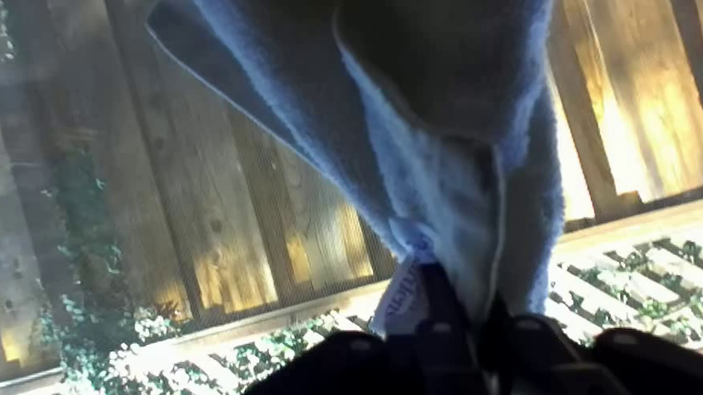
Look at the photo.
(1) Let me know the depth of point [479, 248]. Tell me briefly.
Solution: 14 cm.
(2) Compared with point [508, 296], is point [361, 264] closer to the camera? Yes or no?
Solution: no
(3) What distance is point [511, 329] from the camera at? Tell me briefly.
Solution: Roughly 13 cm.
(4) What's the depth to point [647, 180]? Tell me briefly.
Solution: The camera is 140 cm from point [647, 180].
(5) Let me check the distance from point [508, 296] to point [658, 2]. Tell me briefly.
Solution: Just about 149 cm.
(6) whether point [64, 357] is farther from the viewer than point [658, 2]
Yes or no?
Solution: yes
